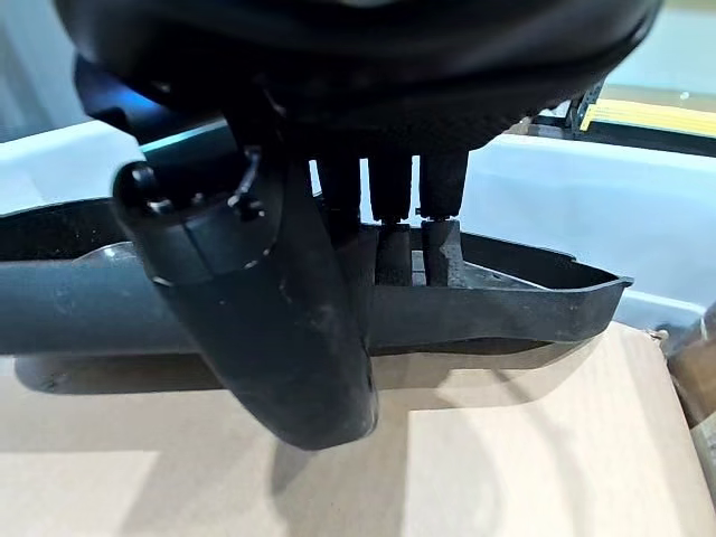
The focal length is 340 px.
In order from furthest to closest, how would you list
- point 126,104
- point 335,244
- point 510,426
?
point 510,426 → point 335,244 → point 126,104

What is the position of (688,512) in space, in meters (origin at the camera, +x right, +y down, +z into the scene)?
(0.111, 0.079, 0.108)

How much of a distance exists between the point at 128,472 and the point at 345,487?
0.260 feet

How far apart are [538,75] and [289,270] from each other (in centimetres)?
5.1

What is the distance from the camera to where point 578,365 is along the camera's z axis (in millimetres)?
154

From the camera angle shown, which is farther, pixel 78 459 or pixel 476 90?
pixel 78 459

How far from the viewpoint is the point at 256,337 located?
63 mm

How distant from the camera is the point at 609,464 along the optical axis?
4.74 inches

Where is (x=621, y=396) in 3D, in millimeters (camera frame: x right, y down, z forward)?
(112, 50, 142)

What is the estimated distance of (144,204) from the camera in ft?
0.168

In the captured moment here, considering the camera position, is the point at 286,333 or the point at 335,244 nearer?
the point at 286,333

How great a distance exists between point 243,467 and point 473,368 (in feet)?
0.337

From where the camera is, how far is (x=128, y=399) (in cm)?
14.2

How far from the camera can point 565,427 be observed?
13.2 cm

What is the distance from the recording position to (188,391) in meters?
0.145

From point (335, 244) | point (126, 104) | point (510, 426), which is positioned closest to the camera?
point (126, 104)

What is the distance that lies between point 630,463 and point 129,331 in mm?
176

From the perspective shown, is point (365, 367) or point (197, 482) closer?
point (365, 367)

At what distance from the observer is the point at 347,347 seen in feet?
0.247

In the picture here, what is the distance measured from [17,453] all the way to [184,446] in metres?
0.065

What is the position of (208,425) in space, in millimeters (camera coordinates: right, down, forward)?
(-59, 59, 134)

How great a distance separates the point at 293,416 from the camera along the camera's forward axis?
0.252ft

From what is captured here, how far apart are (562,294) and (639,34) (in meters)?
0.086
